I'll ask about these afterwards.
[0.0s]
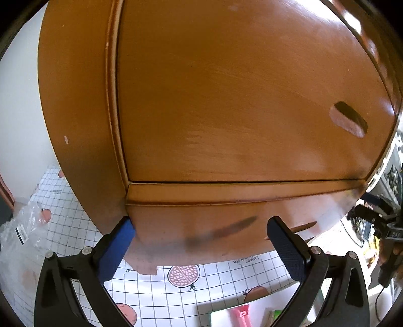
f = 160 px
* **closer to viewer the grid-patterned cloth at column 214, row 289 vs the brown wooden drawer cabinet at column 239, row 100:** the brown wooden drawer cabinet
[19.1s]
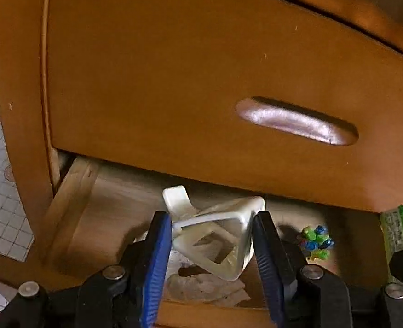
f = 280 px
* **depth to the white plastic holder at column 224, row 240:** 0.126 meters
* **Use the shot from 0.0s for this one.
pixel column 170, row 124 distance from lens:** 0.074 meters
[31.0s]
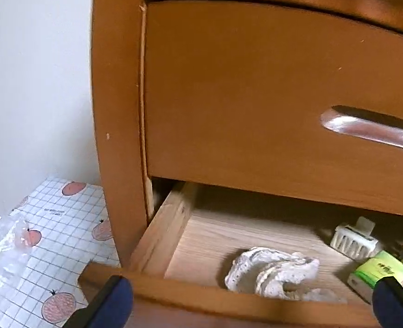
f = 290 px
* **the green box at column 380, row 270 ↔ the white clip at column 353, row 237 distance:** 0.052 meters
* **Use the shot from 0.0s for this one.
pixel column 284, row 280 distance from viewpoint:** 0.274 meters
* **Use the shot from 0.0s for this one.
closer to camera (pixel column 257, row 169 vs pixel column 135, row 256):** pixel column 257, row 169
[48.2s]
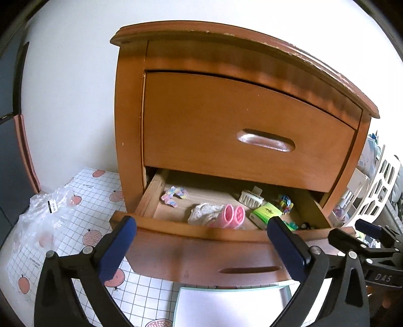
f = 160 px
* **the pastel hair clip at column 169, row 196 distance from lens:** 0.299 meters
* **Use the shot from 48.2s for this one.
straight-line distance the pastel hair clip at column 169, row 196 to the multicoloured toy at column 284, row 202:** 0.256 meters
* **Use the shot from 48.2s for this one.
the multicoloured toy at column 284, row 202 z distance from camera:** 0.316 meters
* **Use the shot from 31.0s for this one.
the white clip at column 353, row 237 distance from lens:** 0.280 meters
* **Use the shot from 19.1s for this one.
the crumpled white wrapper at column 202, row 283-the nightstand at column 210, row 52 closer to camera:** the nightstand
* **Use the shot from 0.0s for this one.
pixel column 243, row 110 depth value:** 0.074 meters
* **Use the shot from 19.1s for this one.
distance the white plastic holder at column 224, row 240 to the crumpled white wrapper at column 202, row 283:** 0.112 meters
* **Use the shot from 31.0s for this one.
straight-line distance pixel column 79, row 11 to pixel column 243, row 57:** 0.587 meters
